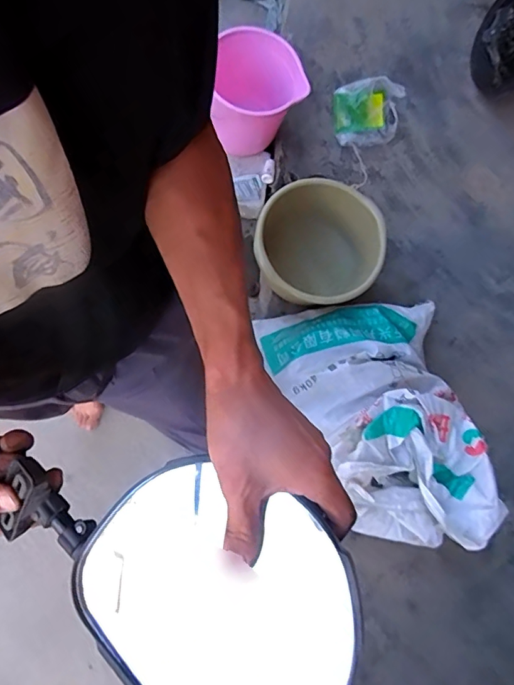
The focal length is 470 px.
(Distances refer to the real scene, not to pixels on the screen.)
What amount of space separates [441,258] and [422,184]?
0.242m

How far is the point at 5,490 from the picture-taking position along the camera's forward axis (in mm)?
382

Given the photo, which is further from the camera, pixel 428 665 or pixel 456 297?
pixel 456 297

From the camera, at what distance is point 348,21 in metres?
1.534

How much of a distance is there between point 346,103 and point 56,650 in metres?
1.753

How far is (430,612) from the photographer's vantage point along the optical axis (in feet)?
4.156

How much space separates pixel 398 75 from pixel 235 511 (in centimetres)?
162.8

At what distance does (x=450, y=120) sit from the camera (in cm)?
156.1

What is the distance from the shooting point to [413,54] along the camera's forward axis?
1.586 meters

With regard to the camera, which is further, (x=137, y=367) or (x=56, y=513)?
(x=137, y=367)

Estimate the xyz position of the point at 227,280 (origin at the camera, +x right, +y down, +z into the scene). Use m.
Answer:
(-0.023, -0.048, 0.361)

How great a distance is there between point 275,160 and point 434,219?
0.517 m

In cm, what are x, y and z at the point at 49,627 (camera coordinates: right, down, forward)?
(-56.0, 76.6, 128.2)

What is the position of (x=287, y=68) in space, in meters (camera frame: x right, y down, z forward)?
(0.084, -0.751, 1.274)

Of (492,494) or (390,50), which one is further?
(390,50)

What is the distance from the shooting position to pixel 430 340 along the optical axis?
4.674 feet

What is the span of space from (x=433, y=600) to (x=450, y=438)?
1.443ft

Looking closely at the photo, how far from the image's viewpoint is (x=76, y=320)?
0.490 meters

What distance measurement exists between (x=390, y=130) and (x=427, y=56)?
329 mm

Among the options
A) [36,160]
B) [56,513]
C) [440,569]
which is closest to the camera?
[36,160]

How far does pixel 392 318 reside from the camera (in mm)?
1289

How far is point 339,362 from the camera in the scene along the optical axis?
3.804 feet

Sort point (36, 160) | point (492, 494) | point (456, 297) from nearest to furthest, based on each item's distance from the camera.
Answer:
1. point (36, 160)
2. point (492, 494)
3. point (456, 297)
